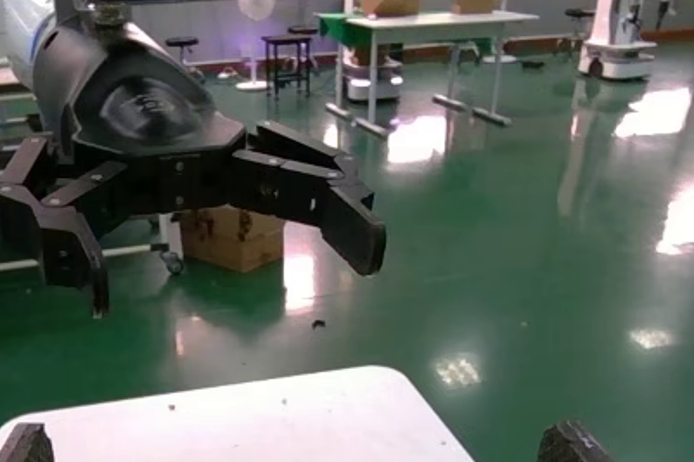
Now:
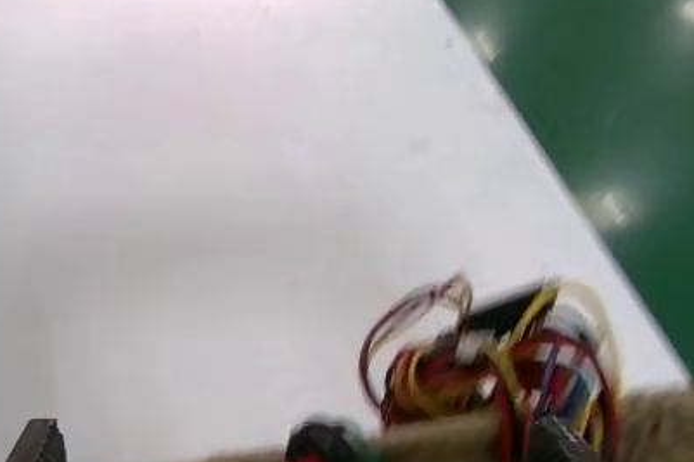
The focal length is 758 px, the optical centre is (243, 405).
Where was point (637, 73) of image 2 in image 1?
[607, 418]
